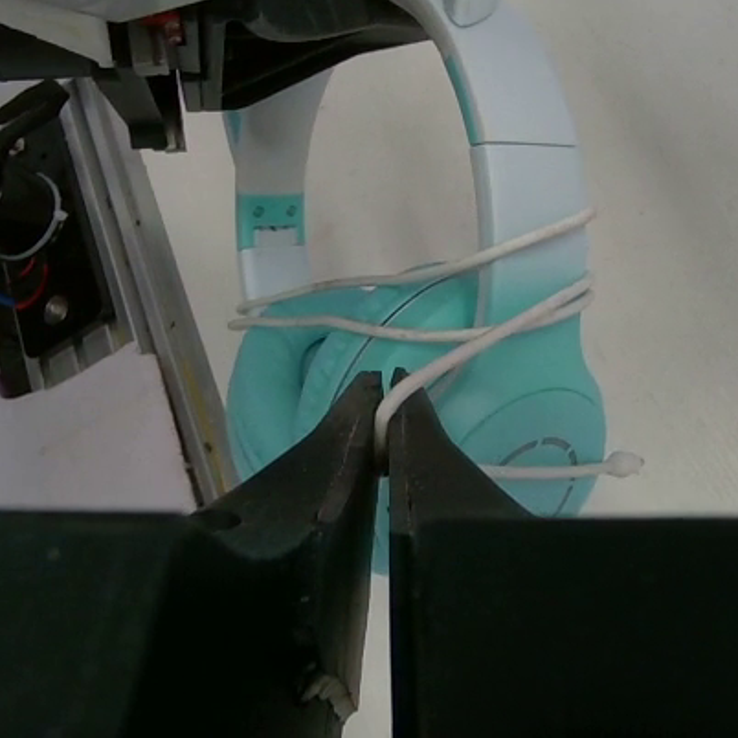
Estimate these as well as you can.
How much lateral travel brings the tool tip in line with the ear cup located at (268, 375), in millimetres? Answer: Best guess: 43 millimetres left.
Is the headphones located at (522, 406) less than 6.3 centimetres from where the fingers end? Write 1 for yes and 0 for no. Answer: 1
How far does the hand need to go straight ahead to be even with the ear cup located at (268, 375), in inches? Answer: 2.0 inches more.
